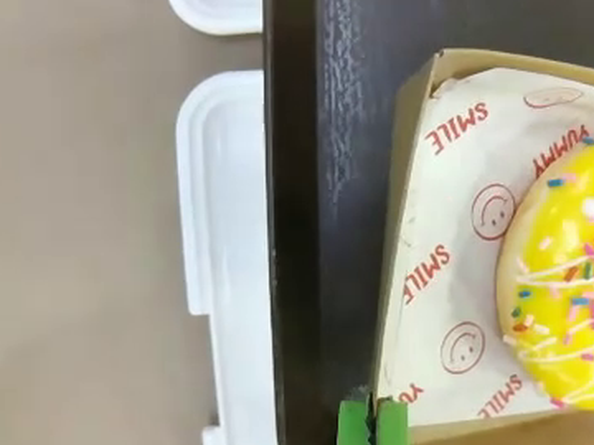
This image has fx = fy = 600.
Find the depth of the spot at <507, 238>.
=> 15.9 cm or so.
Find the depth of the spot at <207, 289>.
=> 44.7 cm or so.
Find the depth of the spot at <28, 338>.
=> 49.2 cm or so.
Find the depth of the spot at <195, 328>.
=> 47.7 cm or so.
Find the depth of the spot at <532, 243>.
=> 15.1 cm or so.
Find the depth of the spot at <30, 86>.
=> 45.8 cm or so.
